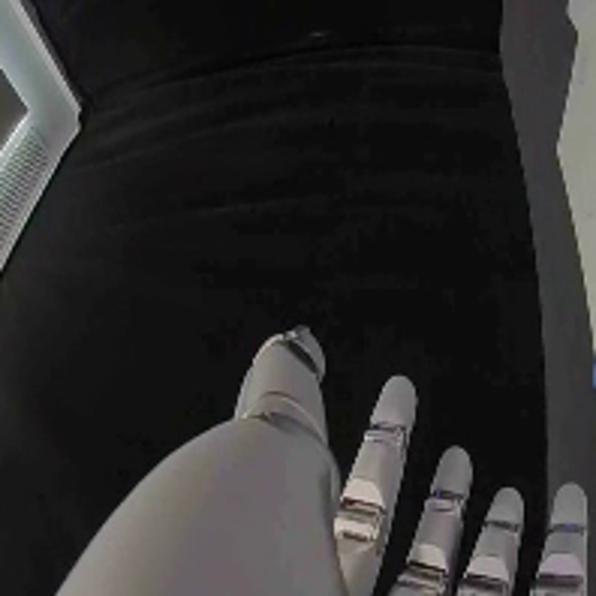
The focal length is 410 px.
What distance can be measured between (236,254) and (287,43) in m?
0.731

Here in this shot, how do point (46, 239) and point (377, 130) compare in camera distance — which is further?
point (46, 239)

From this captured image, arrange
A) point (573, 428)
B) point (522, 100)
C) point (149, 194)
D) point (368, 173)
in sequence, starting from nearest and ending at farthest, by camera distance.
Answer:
point (573, 428)
point (522, 100)
point (368, 173)
point (149, 194)

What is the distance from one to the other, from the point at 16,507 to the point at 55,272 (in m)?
0.601

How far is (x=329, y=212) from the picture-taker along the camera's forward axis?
87.3cm

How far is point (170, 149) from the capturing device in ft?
4.029

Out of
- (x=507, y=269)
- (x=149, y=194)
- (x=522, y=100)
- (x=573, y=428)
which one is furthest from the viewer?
(x=149, y=194)

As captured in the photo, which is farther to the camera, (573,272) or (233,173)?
(233,173)

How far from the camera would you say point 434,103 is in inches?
38.05

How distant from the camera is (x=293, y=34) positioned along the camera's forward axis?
4.128ft

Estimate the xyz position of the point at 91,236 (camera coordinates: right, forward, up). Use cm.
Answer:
(-61.9, 113.7, 17.1)

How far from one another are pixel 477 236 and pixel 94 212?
1.097m

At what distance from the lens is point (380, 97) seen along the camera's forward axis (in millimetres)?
1037

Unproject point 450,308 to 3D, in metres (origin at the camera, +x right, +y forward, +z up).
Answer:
(0.262, 0.677, -0.008)

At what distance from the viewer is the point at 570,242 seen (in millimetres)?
305

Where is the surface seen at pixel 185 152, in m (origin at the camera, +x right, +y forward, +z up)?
(-0.333, 1.185, 0.363)

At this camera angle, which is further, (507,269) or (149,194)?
(149,194)

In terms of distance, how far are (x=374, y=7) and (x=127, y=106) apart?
3.281 feet

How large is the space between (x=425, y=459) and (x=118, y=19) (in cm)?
154.6

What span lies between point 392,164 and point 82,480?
0.866 meters

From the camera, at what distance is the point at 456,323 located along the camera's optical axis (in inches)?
25.93

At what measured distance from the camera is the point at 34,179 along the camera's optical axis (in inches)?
55.99

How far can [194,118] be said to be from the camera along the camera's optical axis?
1273 mm
